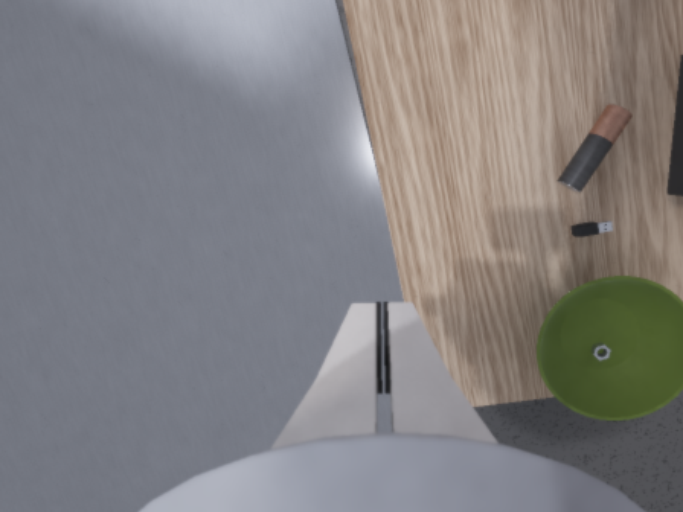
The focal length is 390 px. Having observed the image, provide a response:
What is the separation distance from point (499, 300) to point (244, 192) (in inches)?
32.74

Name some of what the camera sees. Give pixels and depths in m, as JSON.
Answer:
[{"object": "bowl", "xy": [633, 340], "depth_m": 0.329}, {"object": "nut", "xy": [599, 346], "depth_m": 0.330}, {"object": "battery", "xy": [595, 147], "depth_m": 0.287}, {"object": "plug", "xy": [590, 227], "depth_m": 0.309}]

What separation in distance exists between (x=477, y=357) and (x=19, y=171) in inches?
52.45

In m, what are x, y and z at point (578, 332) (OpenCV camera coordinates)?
(0.215, 0.070, 0.338)

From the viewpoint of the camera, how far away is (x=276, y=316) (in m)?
1.113

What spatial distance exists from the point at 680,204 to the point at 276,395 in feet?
3.530

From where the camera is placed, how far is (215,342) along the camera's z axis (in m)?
1.169

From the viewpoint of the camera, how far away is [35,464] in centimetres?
139.7

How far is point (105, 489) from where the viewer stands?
136.5 centimetres

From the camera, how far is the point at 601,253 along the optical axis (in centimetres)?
32.2

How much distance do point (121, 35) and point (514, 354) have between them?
117.3cm

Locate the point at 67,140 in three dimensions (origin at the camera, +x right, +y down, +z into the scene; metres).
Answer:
(-0.721, -0.310, 1.125)

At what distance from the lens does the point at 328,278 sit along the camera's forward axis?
1.057 meters

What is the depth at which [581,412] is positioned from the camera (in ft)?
1.054

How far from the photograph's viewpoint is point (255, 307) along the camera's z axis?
112.0 cm
